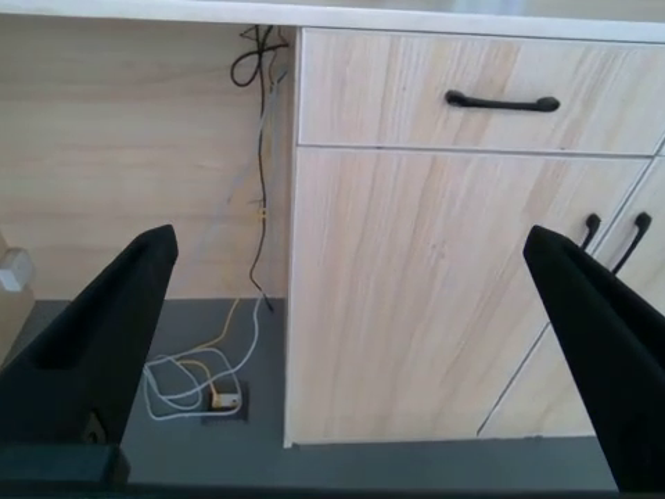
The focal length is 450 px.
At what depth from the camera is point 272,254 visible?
1284 mm

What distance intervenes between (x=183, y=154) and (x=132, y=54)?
0.777 ft

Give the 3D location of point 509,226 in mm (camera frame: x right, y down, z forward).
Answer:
(246, -31, 644)

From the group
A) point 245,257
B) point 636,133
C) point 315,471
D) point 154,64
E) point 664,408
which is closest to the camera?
point 664,408

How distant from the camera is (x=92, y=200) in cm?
112.4

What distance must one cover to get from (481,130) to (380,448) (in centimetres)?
84.9

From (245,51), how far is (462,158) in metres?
0.58

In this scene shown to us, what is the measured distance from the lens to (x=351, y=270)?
0.67 meters

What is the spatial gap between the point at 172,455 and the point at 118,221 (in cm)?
60.4

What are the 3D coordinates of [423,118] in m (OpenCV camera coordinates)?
(0.101, -0.146, 0.516)

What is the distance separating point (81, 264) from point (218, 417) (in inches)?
23.00

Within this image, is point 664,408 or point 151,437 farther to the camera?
point 151,437

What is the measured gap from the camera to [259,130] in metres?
1.04

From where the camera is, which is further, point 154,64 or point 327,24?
point 154,64

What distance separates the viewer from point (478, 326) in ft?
2.62

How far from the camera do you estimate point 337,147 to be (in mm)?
531

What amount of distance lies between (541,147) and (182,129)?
0.77 m

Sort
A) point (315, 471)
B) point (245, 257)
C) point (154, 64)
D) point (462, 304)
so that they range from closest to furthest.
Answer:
point (462, 304) → point (154, 64) → point (315, 471) → point (245, 257)

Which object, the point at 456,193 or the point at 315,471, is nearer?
the point at 456,193

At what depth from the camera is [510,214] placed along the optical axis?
0.63 meters

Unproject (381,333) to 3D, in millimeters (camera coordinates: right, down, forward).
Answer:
(84, 145, 789)

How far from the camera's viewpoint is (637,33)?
478mm

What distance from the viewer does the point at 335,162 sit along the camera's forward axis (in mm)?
544
